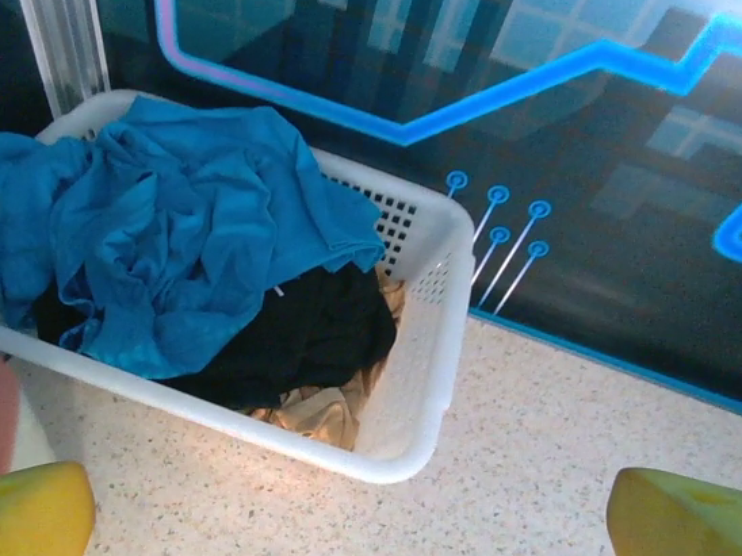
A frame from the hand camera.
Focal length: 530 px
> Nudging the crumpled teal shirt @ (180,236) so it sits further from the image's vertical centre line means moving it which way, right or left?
Left
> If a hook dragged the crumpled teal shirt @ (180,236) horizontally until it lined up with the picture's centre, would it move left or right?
Right
